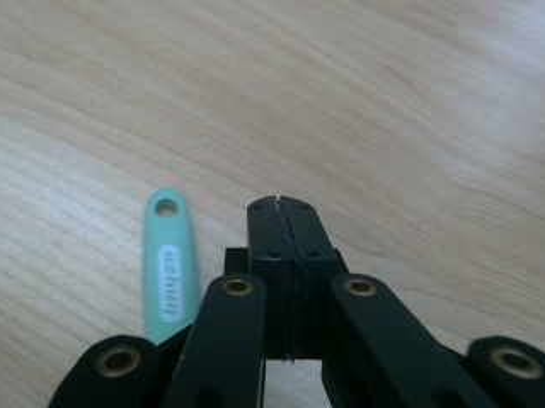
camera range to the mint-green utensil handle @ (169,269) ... 12 cm.
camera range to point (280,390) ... 12 cm.
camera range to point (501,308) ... 14 cm.
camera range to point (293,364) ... 12 cm.
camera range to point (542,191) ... 17 cm.
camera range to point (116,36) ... 16 cm.
